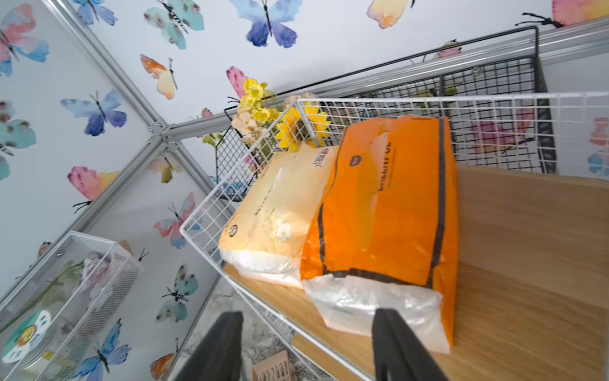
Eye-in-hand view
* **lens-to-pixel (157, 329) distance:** 33.3 inches
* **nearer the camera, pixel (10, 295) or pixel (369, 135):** pixel (369, 135)
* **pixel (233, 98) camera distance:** 26.2 inches
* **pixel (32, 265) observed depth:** 23.1 inches
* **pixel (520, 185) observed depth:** 9.9 inches
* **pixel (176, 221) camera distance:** 35.1 inches
